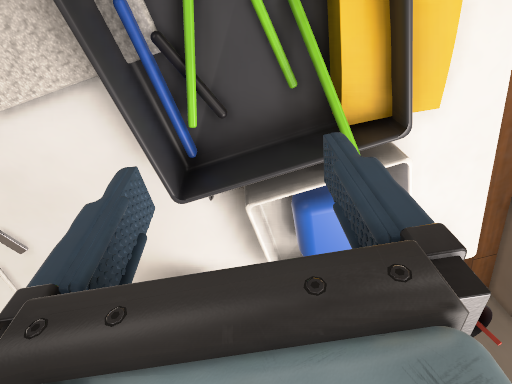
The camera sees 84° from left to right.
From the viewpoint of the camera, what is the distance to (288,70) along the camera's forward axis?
0.25 m

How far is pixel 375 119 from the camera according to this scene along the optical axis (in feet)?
0.86

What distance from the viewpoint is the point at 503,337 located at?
157.8 cm

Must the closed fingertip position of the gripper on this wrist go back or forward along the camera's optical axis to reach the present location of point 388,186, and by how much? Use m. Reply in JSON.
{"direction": "back", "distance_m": 0.053}

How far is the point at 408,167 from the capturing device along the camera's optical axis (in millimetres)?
263

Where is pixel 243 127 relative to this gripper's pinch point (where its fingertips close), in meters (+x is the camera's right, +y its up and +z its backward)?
(-0.001, 0.055, -0.135)

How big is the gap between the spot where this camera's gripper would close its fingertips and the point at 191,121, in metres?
0.12

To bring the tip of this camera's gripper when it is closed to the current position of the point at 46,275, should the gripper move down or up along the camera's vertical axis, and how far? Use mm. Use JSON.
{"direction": "down", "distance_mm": 36}

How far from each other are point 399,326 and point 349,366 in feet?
0.04

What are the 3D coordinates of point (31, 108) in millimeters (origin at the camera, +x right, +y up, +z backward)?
(-210, 78, -268)

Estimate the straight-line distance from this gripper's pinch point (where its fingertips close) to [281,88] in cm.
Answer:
14.9

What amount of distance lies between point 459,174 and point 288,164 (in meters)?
0.23

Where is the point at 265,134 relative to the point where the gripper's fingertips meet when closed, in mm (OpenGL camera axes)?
(21, 49, -140)

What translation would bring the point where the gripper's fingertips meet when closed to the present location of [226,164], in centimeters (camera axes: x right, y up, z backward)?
(-1.9, 1.8, -14.2)

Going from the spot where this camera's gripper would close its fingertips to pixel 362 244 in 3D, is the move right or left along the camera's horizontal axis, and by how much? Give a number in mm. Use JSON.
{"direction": "right", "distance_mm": 52}

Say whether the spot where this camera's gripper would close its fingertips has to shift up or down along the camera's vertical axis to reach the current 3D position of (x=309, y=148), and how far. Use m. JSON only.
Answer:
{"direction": "up", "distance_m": 0.031}

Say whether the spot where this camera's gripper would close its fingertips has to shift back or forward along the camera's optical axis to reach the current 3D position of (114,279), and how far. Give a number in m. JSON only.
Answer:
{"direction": "back", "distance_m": 0.043}

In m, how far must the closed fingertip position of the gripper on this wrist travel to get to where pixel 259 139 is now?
0.15

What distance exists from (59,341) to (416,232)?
0.292ft

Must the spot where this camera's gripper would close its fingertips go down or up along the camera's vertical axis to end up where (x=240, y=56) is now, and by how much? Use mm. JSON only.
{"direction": "up", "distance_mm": 109}
